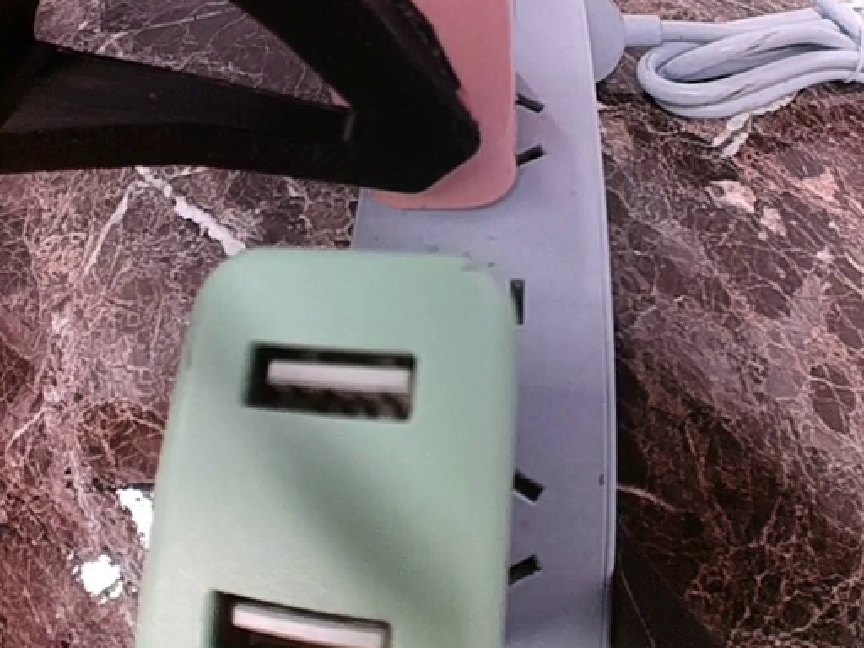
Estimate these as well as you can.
Q1. To avoid the strip at 566,282, does the gripper go right or left?
A1. left

Q2. Determine if the green USB plug at 340,468 sits right or left of the strip at 566,282 in the picture.
A2. left

Q3. Hey, can you tell me whether the pink plug at 441,14 is closer to the camera or farther from it than the strip at 566,282?
A3. closer

Q4. depth check: moving the strip at 566,282 to the green USB plug at 340,468, does it go closer to the camera or farther from it?
A4. closer

Q5. Down or up in the image: which way moves the gripper away from the strip at 566,282?
A5. down

